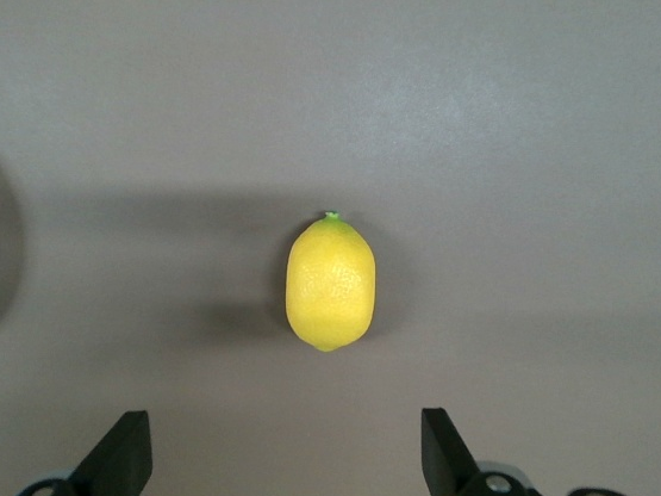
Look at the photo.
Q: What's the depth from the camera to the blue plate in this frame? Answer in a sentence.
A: I'd need a view that shows the blue plate, and this one doesn't.
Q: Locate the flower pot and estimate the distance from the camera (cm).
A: I can't find the flower pot in this picture.
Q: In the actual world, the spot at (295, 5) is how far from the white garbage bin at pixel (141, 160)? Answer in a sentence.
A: I can't see the white garbage bin here.
